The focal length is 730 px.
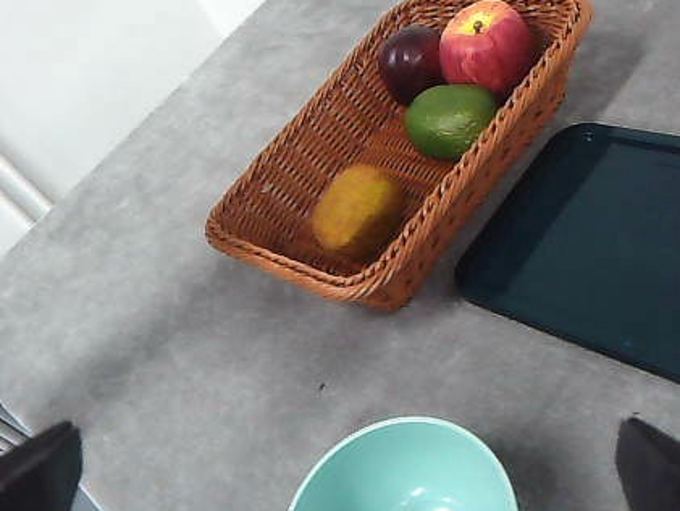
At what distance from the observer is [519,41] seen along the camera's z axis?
52.1cm

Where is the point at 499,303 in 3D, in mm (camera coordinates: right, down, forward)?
(101, 30, 456)

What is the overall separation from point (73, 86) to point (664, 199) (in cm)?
128.8

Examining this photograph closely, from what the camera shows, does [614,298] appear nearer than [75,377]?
Yes

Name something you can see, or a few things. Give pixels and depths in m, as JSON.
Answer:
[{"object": "yellowish fruit", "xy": [360, 211], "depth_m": 0.495}]

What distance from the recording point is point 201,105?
82.7 cm

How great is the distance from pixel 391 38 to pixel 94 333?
35.7 cm

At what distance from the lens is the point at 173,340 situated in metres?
0.58

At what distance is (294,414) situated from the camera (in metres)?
0.48

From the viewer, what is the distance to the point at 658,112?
1.653 feet

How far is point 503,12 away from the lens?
1.740 feet

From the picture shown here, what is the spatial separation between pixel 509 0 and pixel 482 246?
20.3 centimetres

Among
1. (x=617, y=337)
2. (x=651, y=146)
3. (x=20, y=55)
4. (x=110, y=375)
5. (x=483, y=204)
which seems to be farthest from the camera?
(x=20, y=55)

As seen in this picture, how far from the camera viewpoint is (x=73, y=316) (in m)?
0.67

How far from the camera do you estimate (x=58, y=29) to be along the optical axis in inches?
55.86

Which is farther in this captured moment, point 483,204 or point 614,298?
point 483,204

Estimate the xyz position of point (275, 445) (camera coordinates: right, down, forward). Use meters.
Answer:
(-0.042, 0.123, 0.470)

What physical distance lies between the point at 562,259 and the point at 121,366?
356 millimetres
